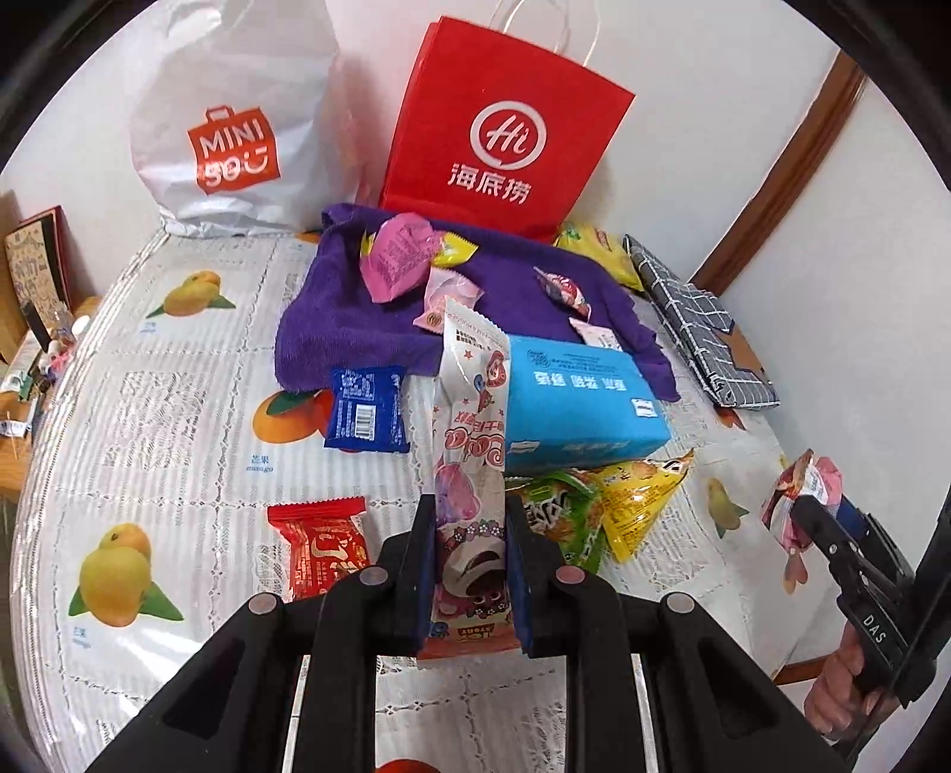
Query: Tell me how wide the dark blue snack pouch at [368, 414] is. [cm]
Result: 4.3 centimetres
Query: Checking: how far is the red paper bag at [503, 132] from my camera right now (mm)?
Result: 304 millimetres
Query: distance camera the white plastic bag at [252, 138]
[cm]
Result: 22.0 centimetres
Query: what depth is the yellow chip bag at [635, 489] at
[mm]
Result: 226 millimetres
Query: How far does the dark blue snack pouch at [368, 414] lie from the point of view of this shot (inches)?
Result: 8.6 inches
